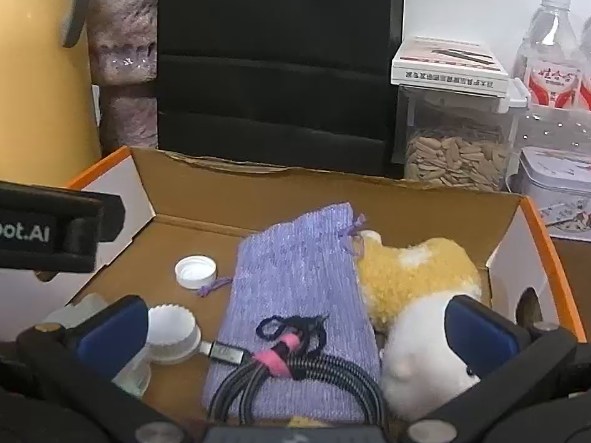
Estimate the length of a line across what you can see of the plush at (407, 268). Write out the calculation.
Actual size ≈ 6.8 cm
Opposite edges: (359, 286), (464, 248)
Size in the image = √((464 - 359)² + (286 - 248)²) = 112 px
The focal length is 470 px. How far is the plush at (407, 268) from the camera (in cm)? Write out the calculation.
Distance from the camera = focal length × actual size / size in the image = 470 × 6.8 / 112 = 28.5 cm
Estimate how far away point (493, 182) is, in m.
0.414
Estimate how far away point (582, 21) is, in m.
0.417
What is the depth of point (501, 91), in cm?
34.9
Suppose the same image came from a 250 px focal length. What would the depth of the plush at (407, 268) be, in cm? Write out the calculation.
Distance from the camera = focal length × actual size / size in the image = 250 × 6.8 / 112 = 15.2 cm
